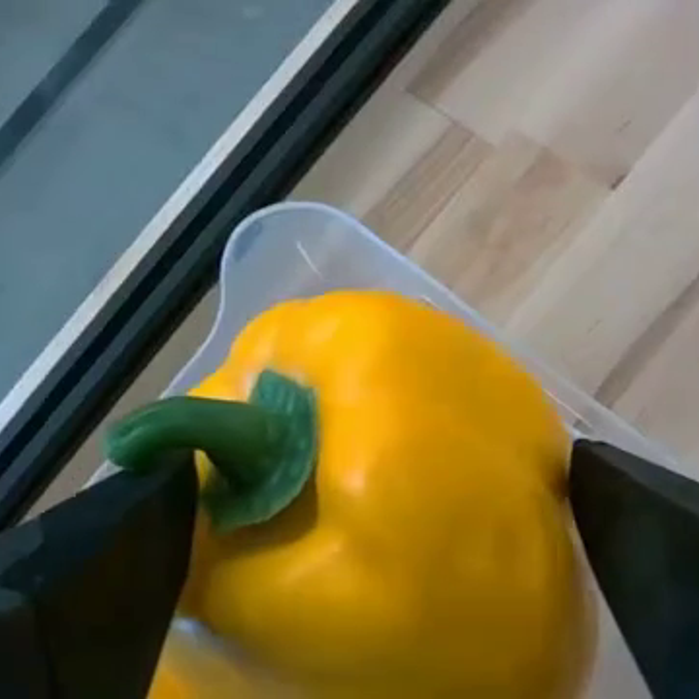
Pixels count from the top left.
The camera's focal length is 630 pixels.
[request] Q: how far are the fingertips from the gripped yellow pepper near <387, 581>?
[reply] It's 28 mm.
